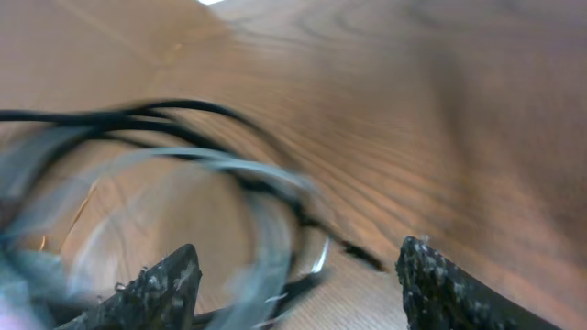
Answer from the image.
| the spot at pixel (481, 147) depth | 22.2 cm |
| the spot at pixel (457, 22) vs the spot at pixel (83, 147) farther | the spot at pixel (83, 147) |
| nearer to lens (the spot at pixel (445, 173) / the spot at pixel (539, 286)) | the spot at pixel (539, 286) |
| measured distance the spot at pixel (38, 117) to the spot at pixel (445, 173) | 89.6 cm |
| the spot at pixel (38, 117) depth (from camera) | 72.2 cm |
| measured depth of the spot at pixel (451, 88) | 25.6 cm |
